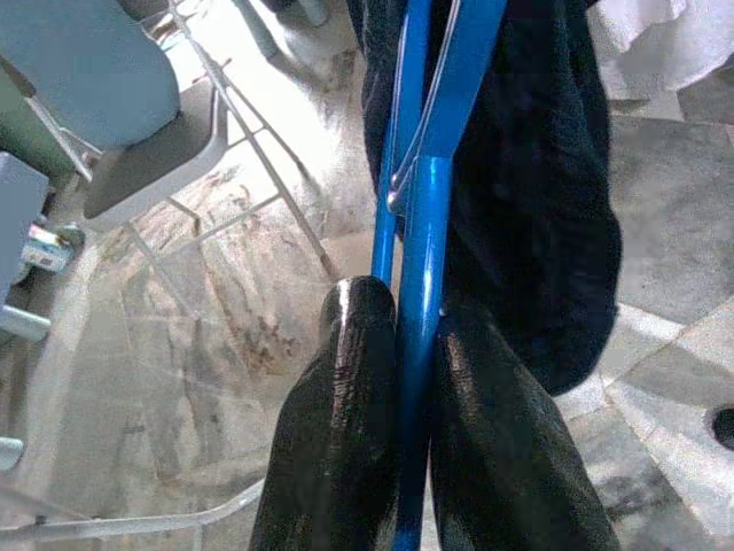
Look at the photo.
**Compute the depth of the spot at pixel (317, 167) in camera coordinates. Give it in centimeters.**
138.4 centimeters from the camera.

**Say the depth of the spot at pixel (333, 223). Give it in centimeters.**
Maybe 122.6 centimeters.

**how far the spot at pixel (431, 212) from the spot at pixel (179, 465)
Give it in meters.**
Best guess: 1.119 meters.

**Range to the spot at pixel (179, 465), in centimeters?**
The depth is 102.3 centimeters.

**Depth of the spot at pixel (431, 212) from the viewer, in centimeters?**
Close to 8.7 centimeters.

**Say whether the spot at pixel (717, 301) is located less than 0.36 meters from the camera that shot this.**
no

